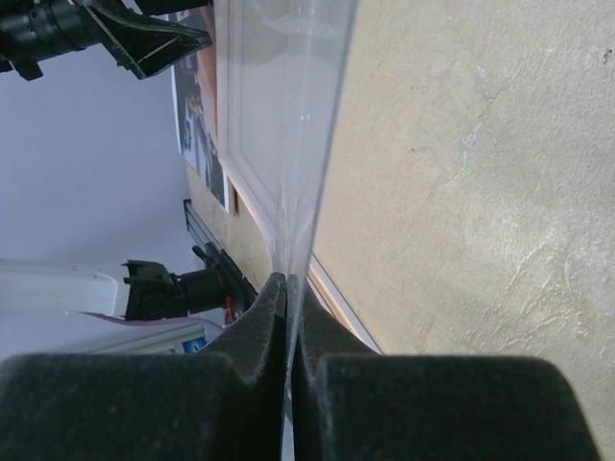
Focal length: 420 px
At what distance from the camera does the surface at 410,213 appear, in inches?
Somewhere near 8.8 inches.

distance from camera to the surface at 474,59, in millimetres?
It's about 169 millimetres away.

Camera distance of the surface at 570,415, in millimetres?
It's 32 millimetres away.

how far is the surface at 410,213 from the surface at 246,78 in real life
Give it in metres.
~0.242 metres

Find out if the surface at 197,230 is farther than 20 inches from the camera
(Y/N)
Y

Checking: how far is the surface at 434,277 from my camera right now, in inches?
Roughly 8.5 inches from the viewpoint.

